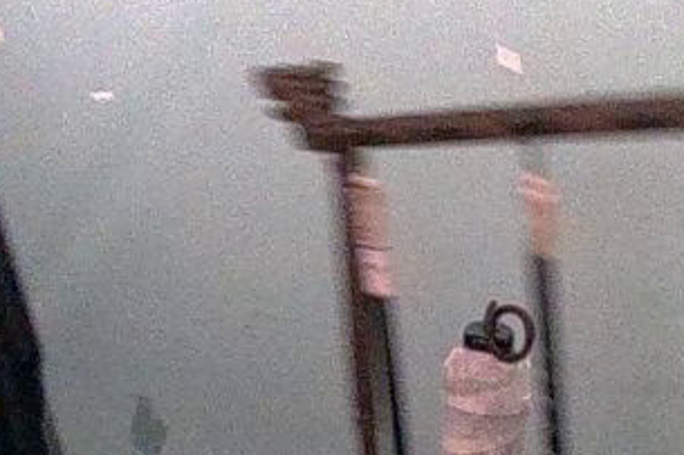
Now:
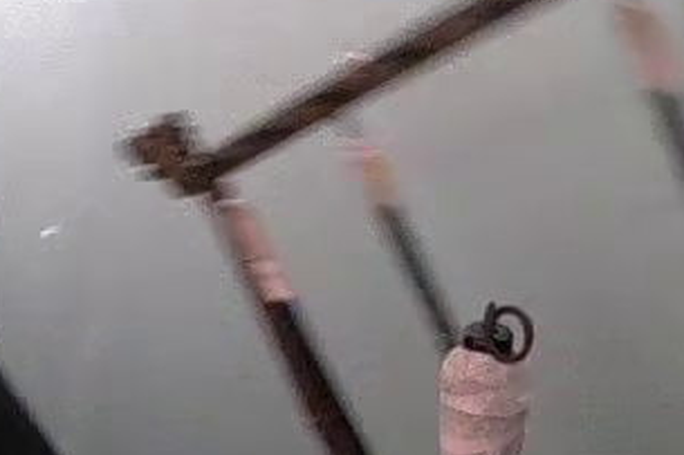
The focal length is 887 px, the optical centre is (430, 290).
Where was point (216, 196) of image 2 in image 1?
[347, 164]
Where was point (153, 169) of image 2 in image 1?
[280, 107]
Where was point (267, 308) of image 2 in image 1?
[361, 296]
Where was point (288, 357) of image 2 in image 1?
[360, 348]
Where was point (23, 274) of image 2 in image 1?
[58, 128]
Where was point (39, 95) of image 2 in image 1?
out of view
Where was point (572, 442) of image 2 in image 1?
out of view
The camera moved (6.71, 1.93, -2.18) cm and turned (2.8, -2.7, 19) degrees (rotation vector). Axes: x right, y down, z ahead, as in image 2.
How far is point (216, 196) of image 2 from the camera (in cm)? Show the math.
Match in image 1: (347, 164)
Lens distortion: small
Corrected for the turn = (347, 164) rotated by (-2.8, 2.7, -19) degrees = (360, 234)
Shift in x = 360 - 216 = 144 px
Pixels from centre = 360 - 430 = -70 px
Depth = (focal length · move right - pixels from centre · move ahead) / shift = (887 · 6.71 - (-70) · (-2.18)) / 144 = (5951.77 - 152.6) / 144 = 5799.17 / 144 = 40.3 cm
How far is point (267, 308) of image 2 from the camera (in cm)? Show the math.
Match in image 1: (361, 296)
Lens distortion: small
Corrected for the turn = (361, 296) rotated by (-2.8, 2.7, -19) degrees = (415, 354)
Shift in x = 415 - 267 = 148 px
Pixels from centre = 415 - 430 = -15 px
Depth = (focal length · move right - pixels from centre · move ahead) / shift = (887 · 6.71 - (-15) · (-2.18)) / 148 = (5951.77 - 32.7) / 148 = 5919.07 / 148 = 40.0 cm
